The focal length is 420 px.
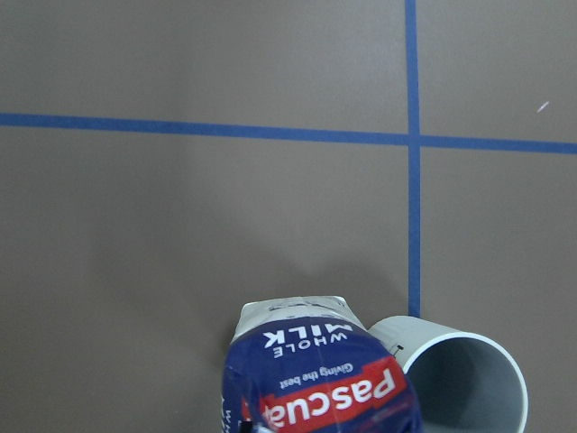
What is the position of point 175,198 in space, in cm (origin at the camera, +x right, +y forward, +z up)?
(-8.8, 32.5, 1.6)

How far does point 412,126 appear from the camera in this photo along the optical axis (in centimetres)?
35.0

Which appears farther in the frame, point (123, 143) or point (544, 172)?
point (544, 172)

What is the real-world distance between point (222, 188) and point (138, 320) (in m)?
0.118

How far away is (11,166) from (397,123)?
0.303 meters

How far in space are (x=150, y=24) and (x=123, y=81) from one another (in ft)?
0.168

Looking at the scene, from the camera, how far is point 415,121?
35.0 cm

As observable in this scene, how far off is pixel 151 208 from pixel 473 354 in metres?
0.253

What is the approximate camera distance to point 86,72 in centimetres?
32.5

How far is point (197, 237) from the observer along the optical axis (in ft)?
1.063

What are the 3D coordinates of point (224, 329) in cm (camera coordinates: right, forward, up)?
(-5.0, 32.0, -8.5)

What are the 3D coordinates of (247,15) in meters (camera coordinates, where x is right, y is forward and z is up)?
(-0.034, 0.342, 0.166)

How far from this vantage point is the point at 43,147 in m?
0.317

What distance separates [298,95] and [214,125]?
73mm

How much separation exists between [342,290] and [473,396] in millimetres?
116

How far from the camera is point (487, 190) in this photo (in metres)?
0.352

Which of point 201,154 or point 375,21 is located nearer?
point 201,154

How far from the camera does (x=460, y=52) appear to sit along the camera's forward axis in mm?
360

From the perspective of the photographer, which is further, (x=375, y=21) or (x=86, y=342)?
(x=375, y=21)

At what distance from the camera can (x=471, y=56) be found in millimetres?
360

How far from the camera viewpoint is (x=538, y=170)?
0.358 metres
